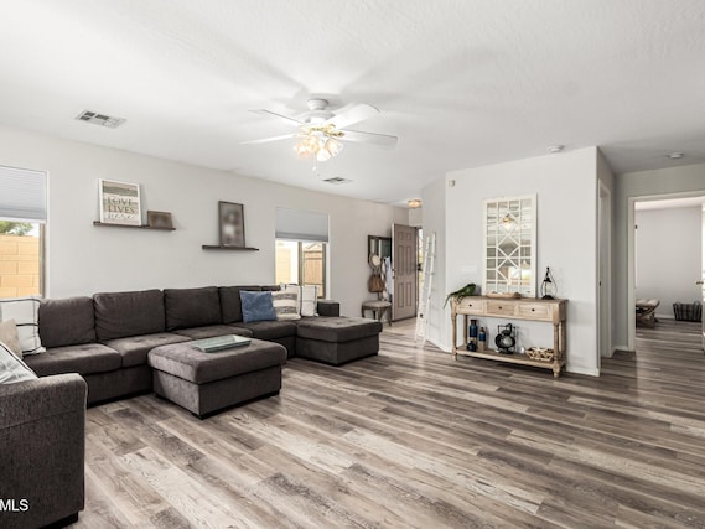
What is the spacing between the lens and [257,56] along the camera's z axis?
2376mm

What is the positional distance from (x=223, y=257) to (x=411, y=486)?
3999mm

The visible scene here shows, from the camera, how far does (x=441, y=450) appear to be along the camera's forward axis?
2.62 m

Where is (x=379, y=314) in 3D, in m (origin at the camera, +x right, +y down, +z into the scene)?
(0.51, 0.94, 7.71)

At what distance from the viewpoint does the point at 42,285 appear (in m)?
3.88

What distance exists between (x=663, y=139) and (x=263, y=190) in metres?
4.71

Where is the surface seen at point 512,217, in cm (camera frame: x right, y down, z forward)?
(191, -57, 492)

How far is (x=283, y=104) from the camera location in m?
3.11

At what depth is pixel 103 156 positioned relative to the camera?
418cm

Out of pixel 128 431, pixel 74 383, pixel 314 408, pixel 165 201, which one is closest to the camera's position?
pixel 74 383

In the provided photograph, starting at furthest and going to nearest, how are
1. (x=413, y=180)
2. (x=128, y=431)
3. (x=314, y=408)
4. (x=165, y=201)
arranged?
(x=413, y=180) → (x=165, y=201) → (x=314, y=408) → (x=128, y=431)

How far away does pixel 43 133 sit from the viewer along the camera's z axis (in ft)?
12.2

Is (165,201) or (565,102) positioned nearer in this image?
(565,102)

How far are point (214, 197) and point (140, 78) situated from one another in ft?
8.77

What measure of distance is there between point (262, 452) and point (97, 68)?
2.64 m

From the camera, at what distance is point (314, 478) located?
2257 mm

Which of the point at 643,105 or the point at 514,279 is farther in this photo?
the point at 514,279

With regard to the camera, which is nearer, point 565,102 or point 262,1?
point 262,1

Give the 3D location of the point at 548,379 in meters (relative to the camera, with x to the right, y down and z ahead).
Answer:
(2.01, 1.19, 4.24)

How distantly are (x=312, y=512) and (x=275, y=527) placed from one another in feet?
0.65

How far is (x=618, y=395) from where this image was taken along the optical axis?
373 centimetres

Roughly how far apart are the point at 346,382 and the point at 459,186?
2.96 meters

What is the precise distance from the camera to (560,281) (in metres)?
4.63
